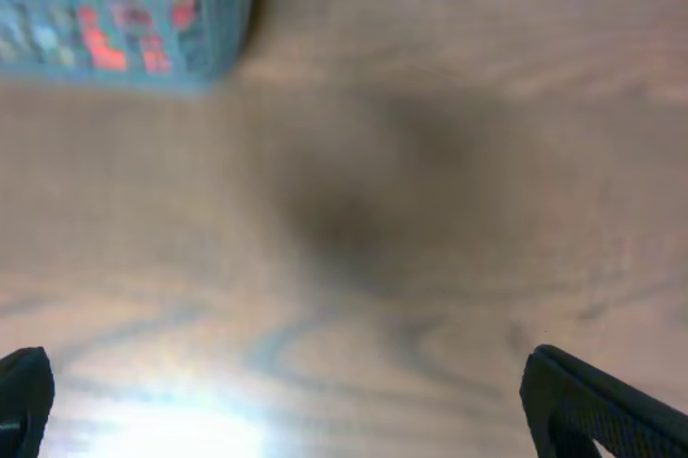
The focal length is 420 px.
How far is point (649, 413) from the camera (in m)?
0.06
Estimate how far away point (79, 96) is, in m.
0.34
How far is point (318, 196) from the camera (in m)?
0.31
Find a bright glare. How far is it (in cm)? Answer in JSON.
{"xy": [174, 436], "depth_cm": 27.0}
